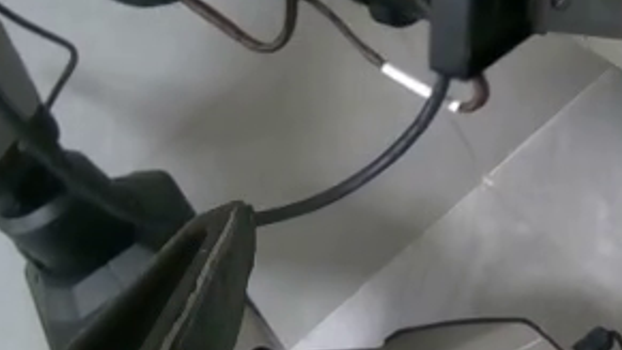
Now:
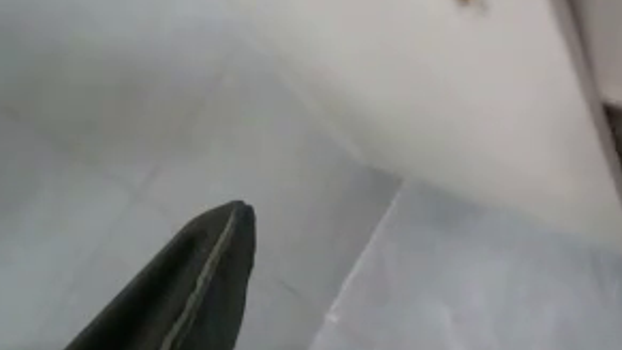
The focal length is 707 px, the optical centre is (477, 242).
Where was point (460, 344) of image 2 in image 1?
[607, 242]
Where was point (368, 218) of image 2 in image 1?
[556, 98]
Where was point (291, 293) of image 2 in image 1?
[462, 142]
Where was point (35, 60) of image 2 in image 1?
out of view
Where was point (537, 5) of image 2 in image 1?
out of view
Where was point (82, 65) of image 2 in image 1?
out of view
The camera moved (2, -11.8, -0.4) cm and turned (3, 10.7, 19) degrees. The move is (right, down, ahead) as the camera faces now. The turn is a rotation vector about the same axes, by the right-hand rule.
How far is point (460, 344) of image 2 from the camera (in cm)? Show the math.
In image 1: (607, 242)
Lens distortion: small
Without the rotation = (607, 242) rotated by (-3, -10.7, -19) degrees = (475, 258)
Parallax in y = 258 - 344 = -86 px
Pixels from centre = 258 - 242 = 16 px
Depth = (focal length * move down - pixels from centre * move ahead) / parallax = (707 * (-11.8) - 16 * (-0.4)) / (-86) = (-8342.6 - (-6.4)) / (-86) = -8336.2 / (-86) = 96.9 cm
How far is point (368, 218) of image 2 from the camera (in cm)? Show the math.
In image 1: (556, 98)
Lens distortion: small
Without the rotation = (556, 98) rotated by (-3, -10.7, -19) degrees = (381, 139)
Parallax in y = 139 - 218 = -79 px
Pixels from centre = 139 - 242 = -103 px
Depth = (focal length * move down - pixels from centre * move ahead) / parallax = (707 * (-11.8) - (-103) * (-0.4)) / (-79) = (-8342.6 - 41.2) / (-79) = -8383.8 / (-79) = 106.1 cm
